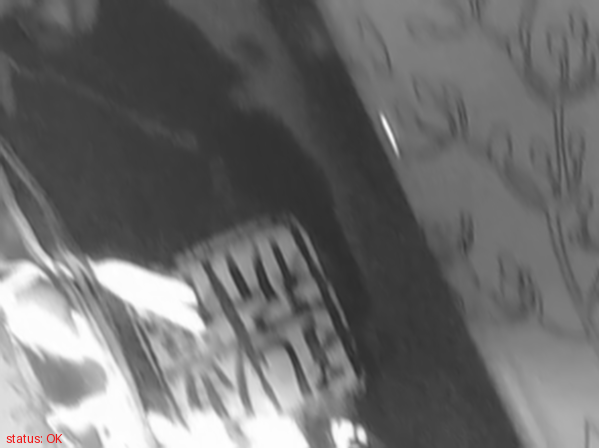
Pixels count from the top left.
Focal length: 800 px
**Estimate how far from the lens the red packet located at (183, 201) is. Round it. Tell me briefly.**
It's 14cm away.

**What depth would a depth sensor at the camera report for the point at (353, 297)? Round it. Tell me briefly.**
About 15cm.

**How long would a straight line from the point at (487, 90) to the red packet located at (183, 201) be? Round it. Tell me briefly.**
About 6cm.

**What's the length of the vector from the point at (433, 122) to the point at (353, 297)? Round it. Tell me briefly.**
Just about 4cm.

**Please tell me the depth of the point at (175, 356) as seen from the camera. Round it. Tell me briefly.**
15cm from the camera.

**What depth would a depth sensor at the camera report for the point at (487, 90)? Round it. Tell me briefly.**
Estimated at 15cm.

